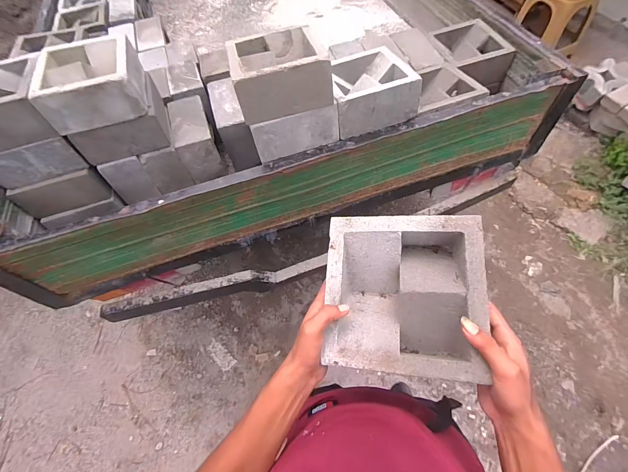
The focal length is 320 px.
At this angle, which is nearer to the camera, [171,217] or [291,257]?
[171,217]

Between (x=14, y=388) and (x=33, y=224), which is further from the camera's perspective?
(x=14, y=388)

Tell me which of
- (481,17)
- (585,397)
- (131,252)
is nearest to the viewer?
(131,252)

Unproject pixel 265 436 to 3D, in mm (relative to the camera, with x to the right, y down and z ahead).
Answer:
(-60, 248, 392)

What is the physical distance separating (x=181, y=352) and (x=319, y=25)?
162.7 centimetres

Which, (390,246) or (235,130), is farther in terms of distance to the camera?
(235,130)

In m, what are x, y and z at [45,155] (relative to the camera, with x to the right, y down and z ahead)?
(-0.638, -0.191, 0.751)

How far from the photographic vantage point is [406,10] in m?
1.381

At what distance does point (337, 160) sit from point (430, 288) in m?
0.463

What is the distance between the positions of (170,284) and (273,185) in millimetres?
499

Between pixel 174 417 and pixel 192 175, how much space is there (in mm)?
1020

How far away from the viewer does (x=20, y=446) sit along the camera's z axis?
1.235 m

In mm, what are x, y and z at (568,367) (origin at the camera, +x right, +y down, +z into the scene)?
(1077, 555, 1339)

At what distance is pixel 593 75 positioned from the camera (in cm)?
170.1

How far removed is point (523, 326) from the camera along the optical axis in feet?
4.752

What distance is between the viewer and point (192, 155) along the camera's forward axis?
88.0 cm

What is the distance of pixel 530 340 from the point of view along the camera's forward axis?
1.409 m

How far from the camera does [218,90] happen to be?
94.6 centimetres

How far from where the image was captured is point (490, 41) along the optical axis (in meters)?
0.966

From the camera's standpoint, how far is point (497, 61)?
3.135 ft

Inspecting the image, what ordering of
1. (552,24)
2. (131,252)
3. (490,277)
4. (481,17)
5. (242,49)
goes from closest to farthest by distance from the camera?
(242,49) < (131,252) < (481,17) < (490,277) < (552,24)

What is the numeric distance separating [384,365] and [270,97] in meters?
0.545

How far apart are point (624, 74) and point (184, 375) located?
2.658 m
